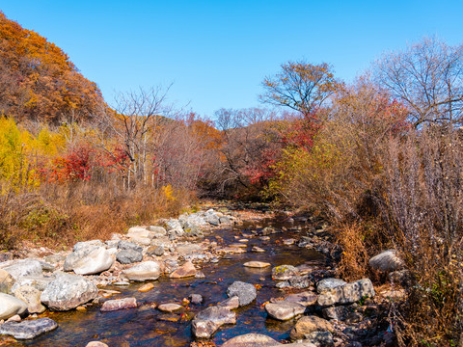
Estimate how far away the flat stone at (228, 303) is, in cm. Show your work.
Endpoints: (217, 305), (238, 298)
Real size ≈ 37.7 cm
Size in the image = √((238 − 217)² + (305 − 298)²) = 22 px
Focal length ≈ 320 px
Distance from the camera = focal length × real size ÷ size in the image = 320 × 37.7 ÷ 22 = 548.4 cm
